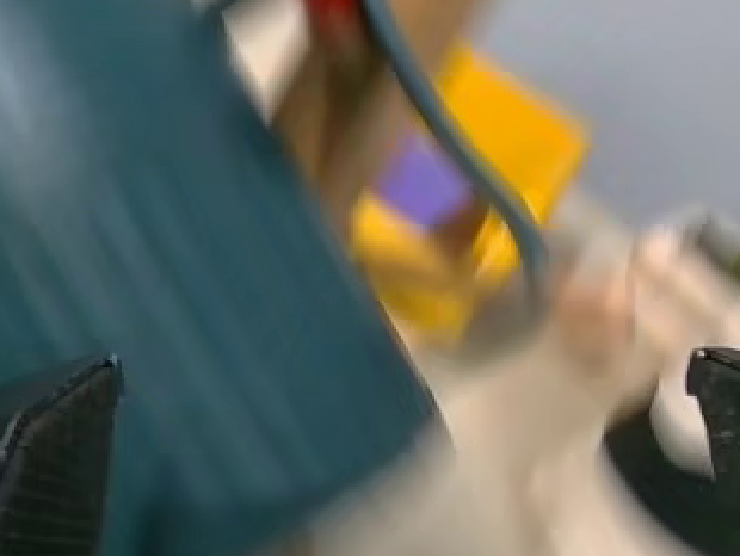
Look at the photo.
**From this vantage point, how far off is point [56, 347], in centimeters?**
roughly 12.7 centimetres

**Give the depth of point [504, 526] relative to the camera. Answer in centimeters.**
roughly 33.8 centimetres

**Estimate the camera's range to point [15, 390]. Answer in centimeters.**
roughly 8.3 centimetres

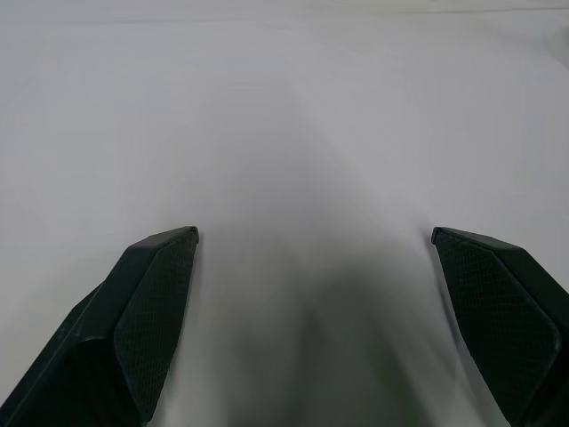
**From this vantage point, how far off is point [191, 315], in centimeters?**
roughly 9.3 centimetres

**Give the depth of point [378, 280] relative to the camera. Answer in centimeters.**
roughly 10.3 centimetres

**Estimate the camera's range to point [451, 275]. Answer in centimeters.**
roughly 8.9 centimetres

